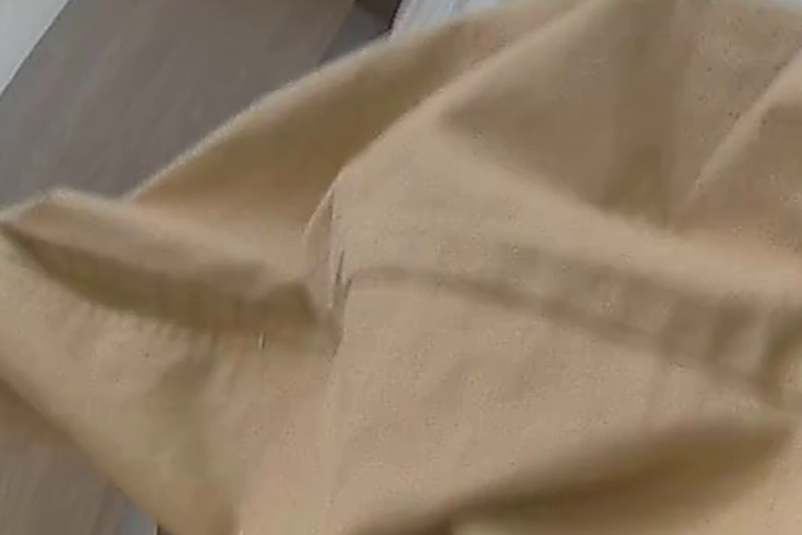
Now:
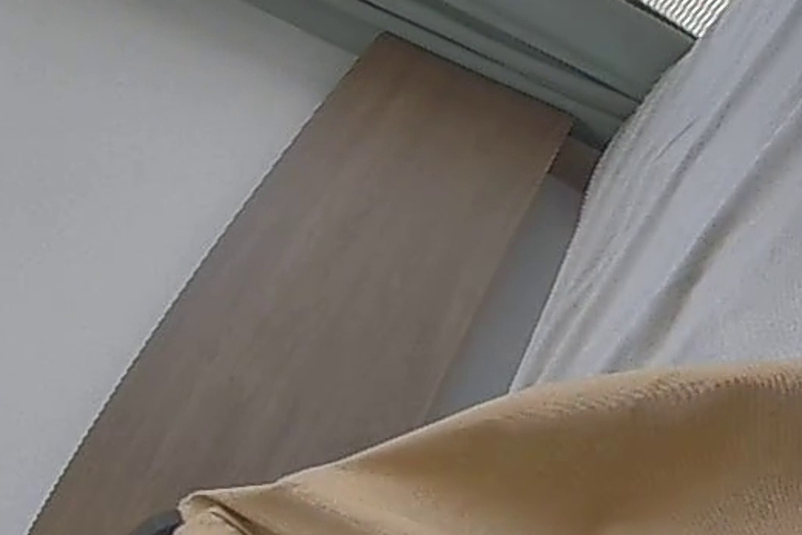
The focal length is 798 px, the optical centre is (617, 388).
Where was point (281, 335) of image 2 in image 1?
[83, 167]
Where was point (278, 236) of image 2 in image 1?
[78, 68]
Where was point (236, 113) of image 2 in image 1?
out of view
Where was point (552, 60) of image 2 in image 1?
out of view
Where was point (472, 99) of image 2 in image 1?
out of view
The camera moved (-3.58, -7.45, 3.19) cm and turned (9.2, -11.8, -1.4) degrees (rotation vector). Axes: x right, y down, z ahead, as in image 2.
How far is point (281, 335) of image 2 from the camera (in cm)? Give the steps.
Match in image 1: (83, 167)
Lens distortion: too large to triangulate
Depth by eye ≈ 107.5 cm
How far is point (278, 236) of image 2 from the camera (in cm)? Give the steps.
Match in image 1: (78, 68)
Lens distortion: too large to triangulate
Depth by eye ≈ 113.2 cm
